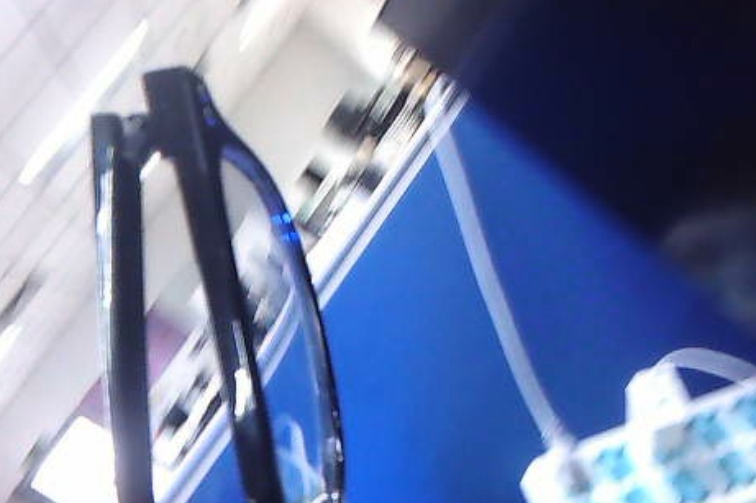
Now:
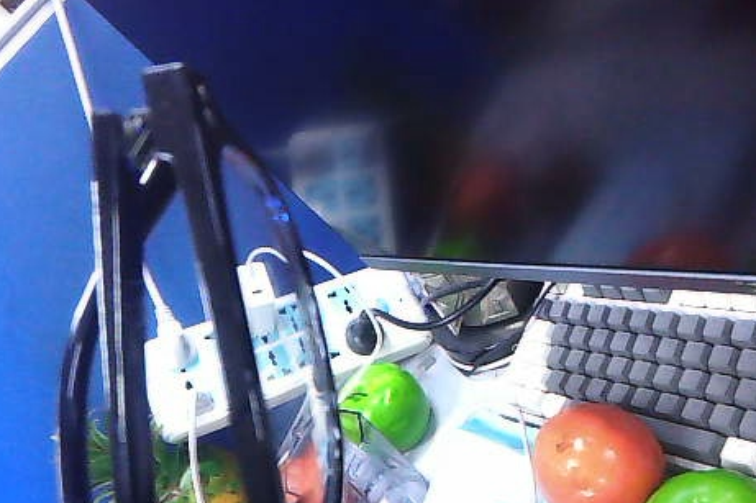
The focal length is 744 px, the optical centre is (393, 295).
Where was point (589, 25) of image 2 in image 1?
out of view
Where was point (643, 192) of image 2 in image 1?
out of view
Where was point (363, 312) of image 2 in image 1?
out of view
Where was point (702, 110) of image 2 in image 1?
out of view
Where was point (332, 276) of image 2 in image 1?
[728, 381]
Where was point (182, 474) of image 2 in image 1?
out of view
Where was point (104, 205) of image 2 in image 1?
moved
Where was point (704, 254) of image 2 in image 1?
out of view
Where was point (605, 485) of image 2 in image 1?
out of view
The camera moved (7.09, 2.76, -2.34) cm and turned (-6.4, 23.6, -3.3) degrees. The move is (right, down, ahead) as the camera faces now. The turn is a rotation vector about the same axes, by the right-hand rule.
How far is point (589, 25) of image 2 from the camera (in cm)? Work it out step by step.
Match in image 1: out of view, so can't triangulate
Depth by eye ≈ 23.9 cm
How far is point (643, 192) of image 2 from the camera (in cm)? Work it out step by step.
Match in image 1: out of view, so can't triangulate
Depth by eye ≈ 30.7 cm
